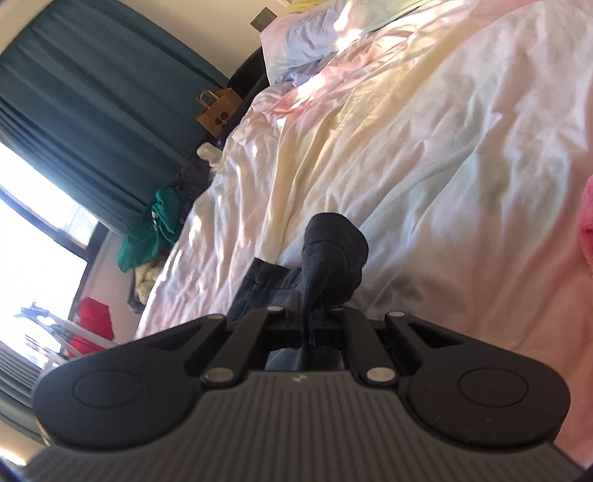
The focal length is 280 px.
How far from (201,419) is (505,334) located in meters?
0.16

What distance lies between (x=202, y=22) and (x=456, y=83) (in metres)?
1.74

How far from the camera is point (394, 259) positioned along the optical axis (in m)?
0.20

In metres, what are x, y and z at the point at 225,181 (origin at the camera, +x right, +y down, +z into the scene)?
(-0.174, -0.112, 0.602)

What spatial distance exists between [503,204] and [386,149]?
6.15 inches

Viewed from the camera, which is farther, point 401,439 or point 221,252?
point 221,252

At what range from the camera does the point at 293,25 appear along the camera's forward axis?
26.80 inches

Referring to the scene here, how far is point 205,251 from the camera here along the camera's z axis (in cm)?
50.3

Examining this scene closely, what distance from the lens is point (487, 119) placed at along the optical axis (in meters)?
0.19

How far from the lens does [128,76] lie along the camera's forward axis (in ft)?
4.35

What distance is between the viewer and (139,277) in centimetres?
129.1

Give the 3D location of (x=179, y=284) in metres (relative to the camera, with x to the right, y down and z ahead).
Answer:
(-0.246, 0.106, 0.508)

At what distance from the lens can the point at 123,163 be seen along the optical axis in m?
1.37

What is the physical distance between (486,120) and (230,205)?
0.45 metres

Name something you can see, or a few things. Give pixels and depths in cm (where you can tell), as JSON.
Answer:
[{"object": "brown paper bag", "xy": [217, 111], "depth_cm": 146.6}, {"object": "dark garment", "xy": [330, 256]}, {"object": "green cloth", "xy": [156, 225], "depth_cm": 124.8}, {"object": "bed", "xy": [426, 148], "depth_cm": 24.2}]

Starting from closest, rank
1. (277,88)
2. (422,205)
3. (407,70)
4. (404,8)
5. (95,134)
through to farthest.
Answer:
(422,205), (407,70), (404,8), (277,88), (95,134)

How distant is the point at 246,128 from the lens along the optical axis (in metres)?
0.68

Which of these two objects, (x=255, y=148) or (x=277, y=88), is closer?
(x=255, y=148)
